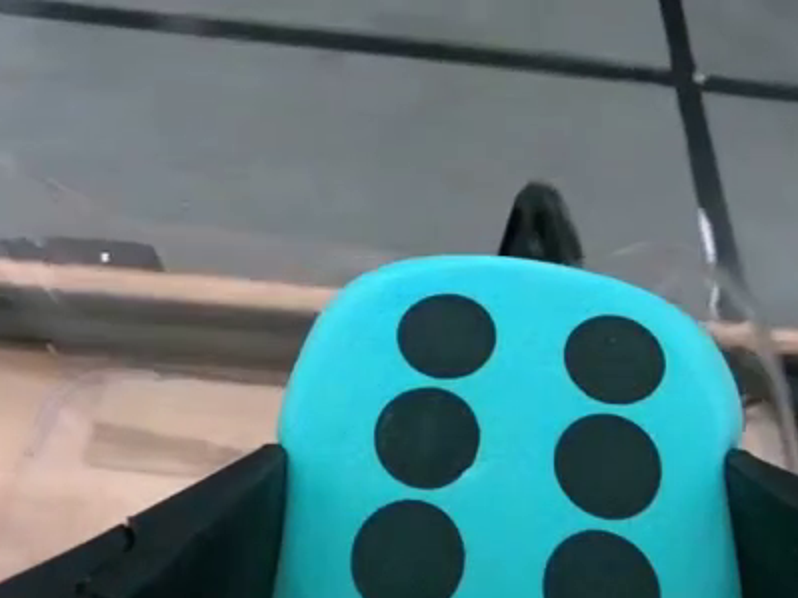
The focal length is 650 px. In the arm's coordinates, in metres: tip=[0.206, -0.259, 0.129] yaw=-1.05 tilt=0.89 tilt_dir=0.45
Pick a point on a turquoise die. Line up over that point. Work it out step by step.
Turquoise die: pixel (503, 503)
Where the gripper would land: (504, 473)
Error right in the picture ≈ -0.002 m
Error up in the picture ≈ -0.008 m
Picture right, in the arm's axes = (cos(yaw), sin(yaw)) = (cos(-1.05), sin(-1.05)) = (0.498, -0.867)
Picture up, in the arm's axes = (-sin(yaw), cos(yaw)) = (0.867, 0.498)
Move = error right × picture right + error up × picture up = -0.002 × (0.498, -0.867) + (-0.008) × (0.867, 0.498) = (-0.008, -0.002) m
Target = tip + move = (0.206, -0.259) + (-0.008, -0.002) = (0.198, -0.261) m
Distance to move = √((-0.008)² + (-0.002)²) = 0.008 m
Lined up before the move (within 0.02 m)? 0.008 < 0.02, so yes
